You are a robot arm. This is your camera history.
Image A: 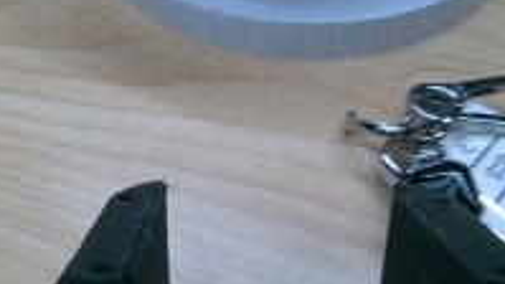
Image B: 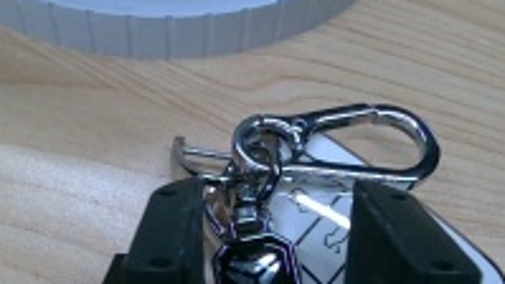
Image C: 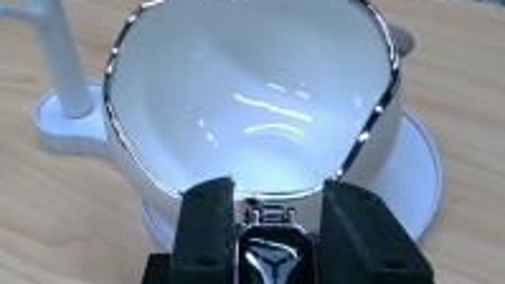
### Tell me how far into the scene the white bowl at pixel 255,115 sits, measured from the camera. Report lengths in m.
~0.306 metres.

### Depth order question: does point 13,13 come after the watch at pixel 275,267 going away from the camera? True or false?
True.

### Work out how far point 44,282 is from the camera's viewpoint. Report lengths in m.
~0.277 metres.

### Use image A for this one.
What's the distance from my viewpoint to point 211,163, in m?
~0.166 metres.

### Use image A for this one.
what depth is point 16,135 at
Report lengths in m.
~0.173 metres.

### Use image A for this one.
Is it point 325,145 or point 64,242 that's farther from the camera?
Point 325,145.

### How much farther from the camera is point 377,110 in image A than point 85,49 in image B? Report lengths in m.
0.029 metres.

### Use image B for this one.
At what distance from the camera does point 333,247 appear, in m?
~0.103 metres.

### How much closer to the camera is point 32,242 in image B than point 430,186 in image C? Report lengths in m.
0.172 metres.

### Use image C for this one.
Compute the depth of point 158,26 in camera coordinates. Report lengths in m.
~0.276 metres.

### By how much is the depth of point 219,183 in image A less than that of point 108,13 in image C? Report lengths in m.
0.312 metres.

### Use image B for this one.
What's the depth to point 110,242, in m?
~0.124 metres.

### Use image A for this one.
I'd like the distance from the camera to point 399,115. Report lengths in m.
~0.179 metres.

